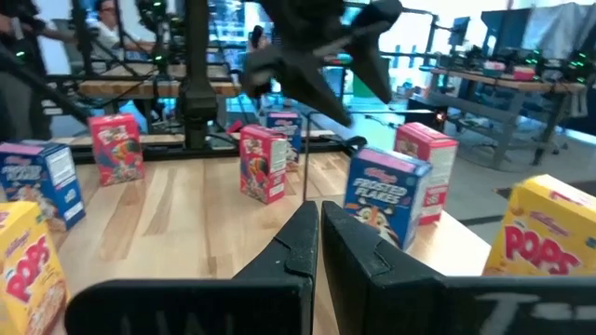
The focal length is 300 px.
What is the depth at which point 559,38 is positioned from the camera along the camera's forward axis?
9.962ft

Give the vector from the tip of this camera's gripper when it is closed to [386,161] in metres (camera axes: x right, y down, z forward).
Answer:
(0.075, -0.022, 0.183)

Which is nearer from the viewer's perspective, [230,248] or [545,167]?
[230,248]

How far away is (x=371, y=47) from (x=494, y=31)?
408.0 cm

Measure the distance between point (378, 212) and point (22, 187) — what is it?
45.9 centimetres

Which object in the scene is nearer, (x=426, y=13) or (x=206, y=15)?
(x=206, y=15)

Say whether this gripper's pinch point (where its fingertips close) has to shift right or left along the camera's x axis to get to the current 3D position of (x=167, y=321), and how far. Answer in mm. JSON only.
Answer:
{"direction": "left", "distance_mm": 26}

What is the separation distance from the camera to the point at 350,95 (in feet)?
15.93

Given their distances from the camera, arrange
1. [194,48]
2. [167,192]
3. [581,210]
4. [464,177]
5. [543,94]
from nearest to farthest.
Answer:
[581,210] < [167,192] < [194,48] < [464,177] < [543,94]

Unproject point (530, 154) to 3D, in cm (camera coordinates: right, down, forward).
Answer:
(271.5, -13.3, 348.7)

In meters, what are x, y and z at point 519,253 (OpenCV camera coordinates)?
(0.196, 0.078, 0.264)

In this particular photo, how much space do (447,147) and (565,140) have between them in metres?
4.72

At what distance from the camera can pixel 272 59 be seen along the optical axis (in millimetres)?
257

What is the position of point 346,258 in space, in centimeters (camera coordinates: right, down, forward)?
(1.2, 2.2, 7.1)

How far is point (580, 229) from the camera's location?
0.22 m

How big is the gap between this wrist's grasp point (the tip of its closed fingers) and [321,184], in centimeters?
50.7

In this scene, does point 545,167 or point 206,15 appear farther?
point 545,167

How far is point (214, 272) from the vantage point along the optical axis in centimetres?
37.3

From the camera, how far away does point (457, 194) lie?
8.066 feet

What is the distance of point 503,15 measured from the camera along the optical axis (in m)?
3.35

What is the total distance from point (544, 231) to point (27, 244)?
1.433 ft

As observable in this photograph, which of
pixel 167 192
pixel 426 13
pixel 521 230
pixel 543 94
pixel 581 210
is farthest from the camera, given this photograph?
pixel 426 13

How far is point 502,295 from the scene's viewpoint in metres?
0.03

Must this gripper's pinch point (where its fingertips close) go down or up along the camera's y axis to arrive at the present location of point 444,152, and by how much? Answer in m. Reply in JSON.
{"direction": "up", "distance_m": 0.035}

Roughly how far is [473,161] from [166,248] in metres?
3.44

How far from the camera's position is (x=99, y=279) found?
34.9 cm

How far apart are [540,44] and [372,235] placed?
4180mm
